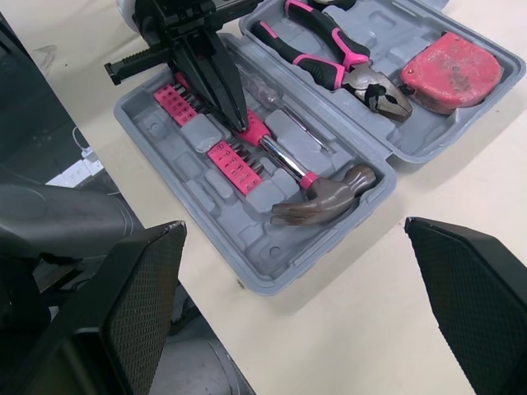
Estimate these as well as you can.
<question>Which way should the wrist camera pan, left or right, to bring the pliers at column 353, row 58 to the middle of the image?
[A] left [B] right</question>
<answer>[B]</answer>
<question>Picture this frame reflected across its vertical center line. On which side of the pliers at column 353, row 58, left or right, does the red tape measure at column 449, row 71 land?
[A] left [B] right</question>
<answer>[A]</answer>
